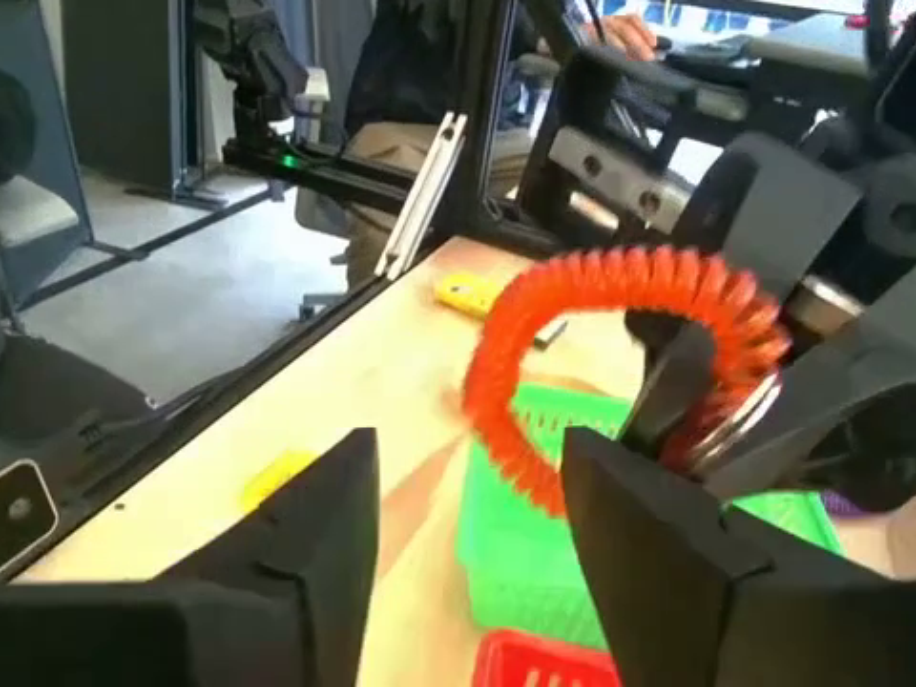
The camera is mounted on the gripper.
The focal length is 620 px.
> What is the lateral distance, with direction, from the gripper tips to the red basket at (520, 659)?
(A) left 0.8 in
(B) right 0.8 in
B
> Determine the axial distance between the fingertips and the red basket.
(A) 2.2 in
(B) 3.7 in
(C) 6.1 in
A
